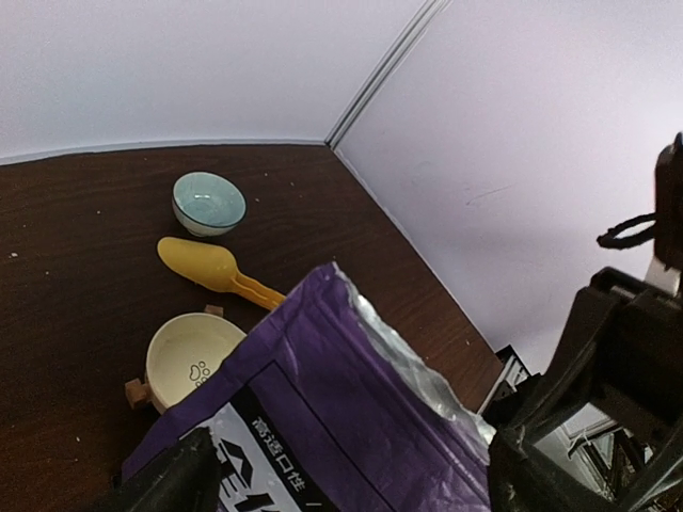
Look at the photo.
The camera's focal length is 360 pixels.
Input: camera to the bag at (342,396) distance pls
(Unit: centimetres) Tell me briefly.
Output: 12.2 centimetres from the camera.
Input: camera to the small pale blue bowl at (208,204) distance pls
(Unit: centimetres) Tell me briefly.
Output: 50.8 centimetres from the camera.
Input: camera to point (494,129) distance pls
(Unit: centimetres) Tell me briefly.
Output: 70.4 centimetres from the camera.
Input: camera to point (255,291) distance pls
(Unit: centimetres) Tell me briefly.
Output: 47.4 centimetres from the camera.
